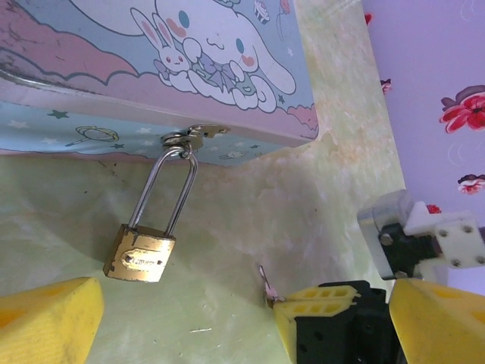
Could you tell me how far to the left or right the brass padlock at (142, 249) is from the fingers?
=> Approximately 5.2 cm to the left.
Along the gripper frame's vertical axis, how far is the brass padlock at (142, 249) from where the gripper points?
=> It's 3.0 cm down in the gripper's frame.
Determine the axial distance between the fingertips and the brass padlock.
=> Still 4.4 cm.
